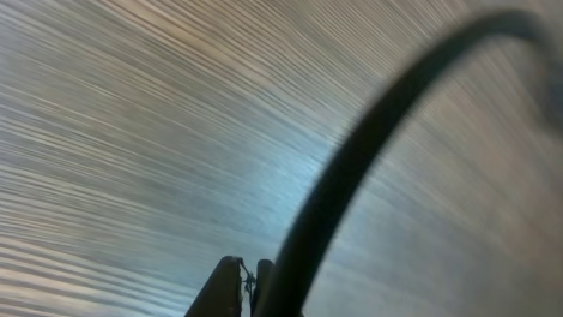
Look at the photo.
The surface at column 504, row 173 is how far from the camera, in centimetres? Answer in JSON.
=> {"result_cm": 42.8}
The surface at column 141, row 251 is how far from the camera, in centimetres? Answer in JSON.
=> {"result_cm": 22.0}
The surface at column 104, row 185 is how far from the camera, in centimetres? Answer in JSON.
=> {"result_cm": 19.7}
The surface at column 385, row 243 is how far from the camera, in centimetres? Answer in JSON.
=> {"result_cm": 34.7}
